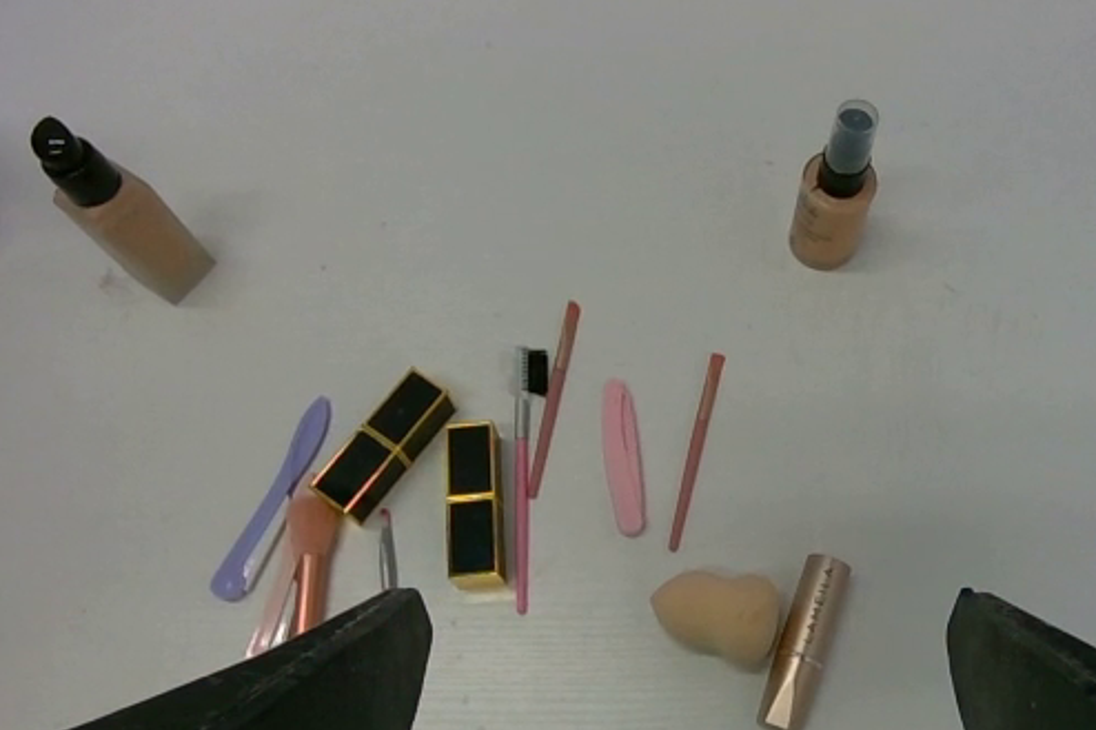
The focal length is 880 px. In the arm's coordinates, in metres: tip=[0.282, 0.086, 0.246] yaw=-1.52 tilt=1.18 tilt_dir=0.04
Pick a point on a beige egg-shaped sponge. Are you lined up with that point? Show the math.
Beige egg-shaped sponge: at (717, 613)
Where the gripper would land if lowered straight down: (676, 715)
Gap right in the image ≈ 0.017 m
Gap up in the image ≈ 0.039 m
Image right, in the arm's axes = (cos(yaw), sin(yaw)) = (cos(-1.52), sin(-1.52)) = (0.051, -0.999)
Image up, in the arm's axes = (-sin(yaw), cos(yaw)) = (0.999, 0.051)
Move = gap right · image right + gap up · image up = 0.017 · (0.051, -0.999) + 0.039 · (0.999, 0.051) = (0.040, -0.015) m
New position = tip + move = (0.282, 0.086) + (0.040, -0.015) = (0.322, 0.071) m
Distance to move = √(0.040² + (-0.015)²) = 0.043 m
Lined up (within 0.02 m)? 0.043 ≥ 0.02, so no
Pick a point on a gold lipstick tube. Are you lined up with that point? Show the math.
Gold lipstick tube: at (802, 655)
Where the gripper would land if lowered straight down: (676, 715)
Gap right in the image ≈ 0.054 m
Gap up in the image ≈ 0.024 m
Image right, in the arm's axes = (cos(yaw), sin(yaw)) = (cos(-1.52), sin(-1.52)) = (0.051, -0.999)
Image up, in the arm's axes = (-sin(yaw), cos(yaw)) = (0.999, 0.051)
Move = gap right · image right + gap up · image up = 0.054 · (0.051, -0.999) + 0.024 · (0.999, 0.051) = (0.027, -0.053) m
New position = tip + move = (0.282, 0.086) + (0.027, -0.053) = (0.309, 0.033) m
Distance to move = √(0.027² + (-0.053)²) = 0.059 m
Lined up (within 0.02 m)? 0.059 ≥ 0.02, so no
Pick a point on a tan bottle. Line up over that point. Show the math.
Tan bottle: at (100, 196)
Where the gripper would land if lowered straight down: (676, 715)
Gap right in the image ≈ -0.252 m
Gap up in the image ≈ 0.214 m
Image right, in the arm's axes = (cos(yaw), sin(yaw)) = (cos(-1.52), sin(-1.52)) = (0.051, -0.999)
Image up, in the arm's axes = (-sin(yaw), cos(yaw)) = (0.999, 0.051)
Move = gap right · image right + gap up · image up = -0.252 · (0.051, -0.999) + 0.214 · (0.999, 0.051) = (0.201, 0.263) m
New position = tip + move = (0.282, 0.086) + (0.201, 0.263) = (0.483, 0.349) m
Distance to move = √(0.201² + 0.263²) = 0.331 m
Lined up to begin with (within 0.02 m)? 0.331 ≥ 0.02, so no
